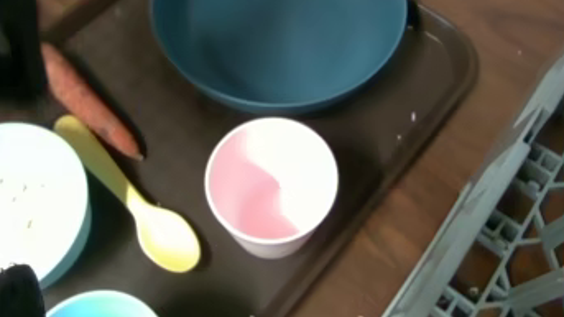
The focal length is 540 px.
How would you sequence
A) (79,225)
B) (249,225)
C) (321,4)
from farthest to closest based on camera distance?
(321,4), (249,225), (79,225)

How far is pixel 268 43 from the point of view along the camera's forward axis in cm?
44.6

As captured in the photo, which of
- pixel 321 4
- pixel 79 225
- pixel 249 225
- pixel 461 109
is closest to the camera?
pixel 79 225

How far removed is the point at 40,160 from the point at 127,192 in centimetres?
6.3

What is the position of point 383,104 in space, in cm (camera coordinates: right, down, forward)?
(8.2, -4.4, 42.7)

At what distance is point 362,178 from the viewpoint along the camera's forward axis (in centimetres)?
40.0

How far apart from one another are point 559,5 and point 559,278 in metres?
0.284

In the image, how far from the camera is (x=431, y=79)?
0.436 m

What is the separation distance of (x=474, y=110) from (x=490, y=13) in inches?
4.15

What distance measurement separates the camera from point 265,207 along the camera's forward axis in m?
0.378

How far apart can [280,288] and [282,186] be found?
2.69 inches

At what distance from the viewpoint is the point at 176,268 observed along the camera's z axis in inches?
14.30

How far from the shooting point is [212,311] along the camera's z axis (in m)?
0.361

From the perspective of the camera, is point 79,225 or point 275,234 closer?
point 79,225

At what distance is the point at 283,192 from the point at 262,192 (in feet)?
0.051

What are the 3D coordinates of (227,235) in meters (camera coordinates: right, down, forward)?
(-0.038, 0.053, 0.382)

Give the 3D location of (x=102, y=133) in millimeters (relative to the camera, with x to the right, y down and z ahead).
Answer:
(-132, -19, 398)

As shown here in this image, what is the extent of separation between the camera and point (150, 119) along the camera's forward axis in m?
0.419

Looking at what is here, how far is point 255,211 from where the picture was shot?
1.224ft

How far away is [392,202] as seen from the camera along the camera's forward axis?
15.52 inches

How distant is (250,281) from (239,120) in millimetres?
124

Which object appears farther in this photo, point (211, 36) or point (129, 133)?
point (211, 36)

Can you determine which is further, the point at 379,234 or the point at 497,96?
the point at 497,96
